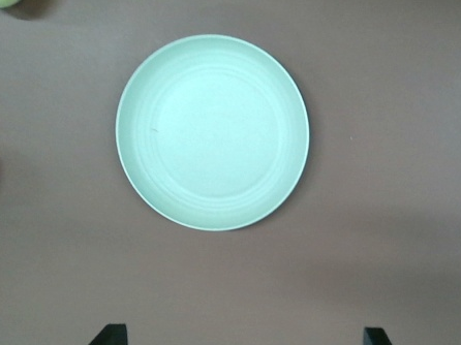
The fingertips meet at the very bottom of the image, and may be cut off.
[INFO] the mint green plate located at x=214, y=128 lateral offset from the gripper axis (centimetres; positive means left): 6.0
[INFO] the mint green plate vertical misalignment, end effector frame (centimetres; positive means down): -9.6
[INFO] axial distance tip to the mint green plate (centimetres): 33.6
